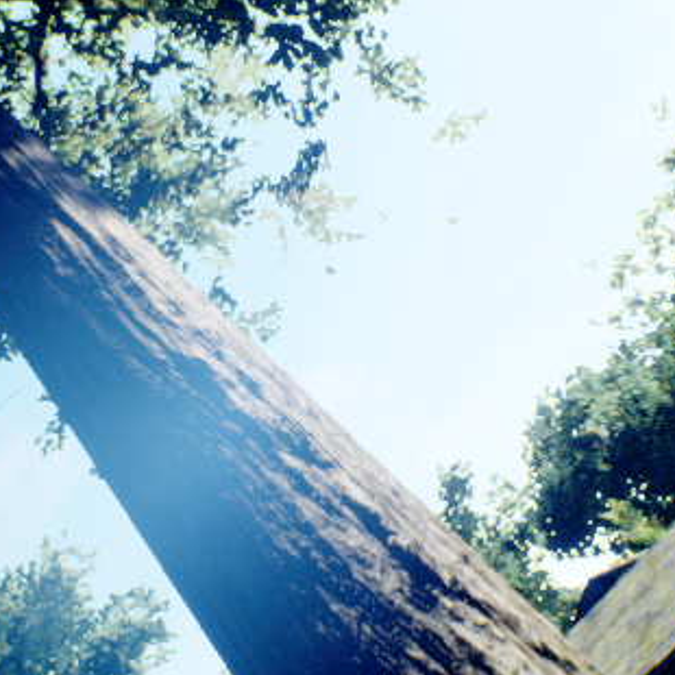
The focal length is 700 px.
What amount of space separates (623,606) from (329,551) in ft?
66.2

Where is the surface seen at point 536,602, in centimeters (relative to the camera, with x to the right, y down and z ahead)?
(1367, 1861, 4906)

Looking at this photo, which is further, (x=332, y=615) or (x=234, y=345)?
(x=234, y=345)

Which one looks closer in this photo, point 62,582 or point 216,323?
point 216,323

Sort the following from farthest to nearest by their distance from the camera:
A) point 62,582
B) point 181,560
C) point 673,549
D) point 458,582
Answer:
1. point 62,582
2. point 673,549
3. point 181,560
4. point 458,582

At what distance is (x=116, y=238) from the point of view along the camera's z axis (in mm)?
2070

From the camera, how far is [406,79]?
740 cm

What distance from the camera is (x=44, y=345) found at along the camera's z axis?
1913 mm

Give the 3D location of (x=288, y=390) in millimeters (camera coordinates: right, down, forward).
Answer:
(-126, 134, 1684)

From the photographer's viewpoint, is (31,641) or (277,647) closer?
(277,647)

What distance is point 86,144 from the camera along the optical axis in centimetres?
1341

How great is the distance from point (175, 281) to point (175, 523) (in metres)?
0.76

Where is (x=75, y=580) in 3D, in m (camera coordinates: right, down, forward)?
(-15.87, 14.67, 40.19)

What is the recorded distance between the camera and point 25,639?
124 ft

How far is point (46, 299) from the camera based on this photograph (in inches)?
76.9

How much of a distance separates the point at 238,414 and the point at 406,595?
0.54 meters

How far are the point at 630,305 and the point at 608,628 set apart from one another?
30.5 meters

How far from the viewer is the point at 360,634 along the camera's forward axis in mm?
1193

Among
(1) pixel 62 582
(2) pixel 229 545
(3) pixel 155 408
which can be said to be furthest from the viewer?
(1) pixel 62 582

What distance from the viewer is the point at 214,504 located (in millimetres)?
1438

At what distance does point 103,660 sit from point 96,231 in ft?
138

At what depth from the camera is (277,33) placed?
6.75 meters

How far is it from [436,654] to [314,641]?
0.72ft
